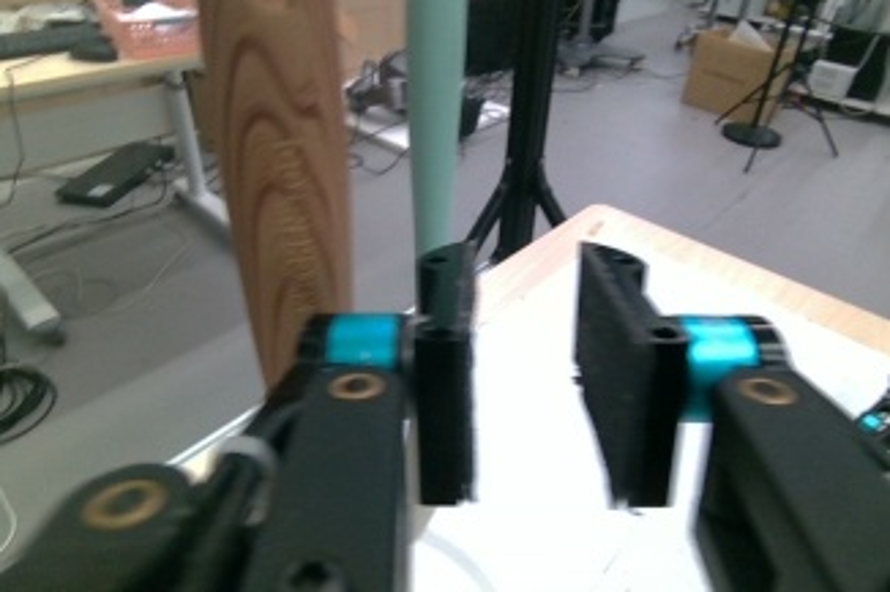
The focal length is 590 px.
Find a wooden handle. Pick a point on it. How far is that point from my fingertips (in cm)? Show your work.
Where the fingertips would meet: at (524, 297), depth ≈ 11.2 cm
Wooden handle: at (266, 20), depth ≈ 9.2 cm
Forward = object depth − fingertip depth = 9.2 − 11.2 = -2.0 cm
Right of the fingertips ≈ -4.2 cm
Down from the fingertips ≈ -4.4 cm
Straight-line distance = √(forward² + right² + down²) = √((-2.0)² + (-4.2)² + (-4.4)²) = 6.4 cm
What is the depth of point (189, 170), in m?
1.871
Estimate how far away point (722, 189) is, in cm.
232.3
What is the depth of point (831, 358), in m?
0.612
